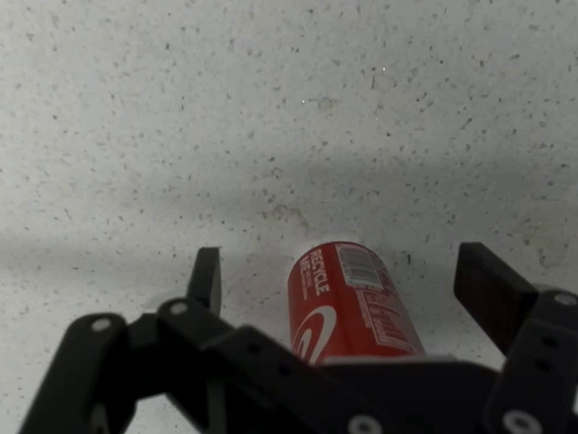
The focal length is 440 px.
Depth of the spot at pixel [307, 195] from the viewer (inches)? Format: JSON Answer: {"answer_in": 9.3}
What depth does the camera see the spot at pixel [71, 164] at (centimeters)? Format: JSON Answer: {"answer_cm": 22.2}
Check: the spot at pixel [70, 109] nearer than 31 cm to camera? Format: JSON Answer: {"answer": true}
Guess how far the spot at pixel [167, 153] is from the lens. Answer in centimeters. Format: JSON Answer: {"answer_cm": 22.2}
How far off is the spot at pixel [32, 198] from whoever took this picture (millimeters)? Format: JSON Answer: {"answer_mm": 228}
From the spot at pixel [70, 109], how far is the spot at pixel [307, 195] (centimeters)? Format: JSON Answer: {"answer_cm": 12.9}
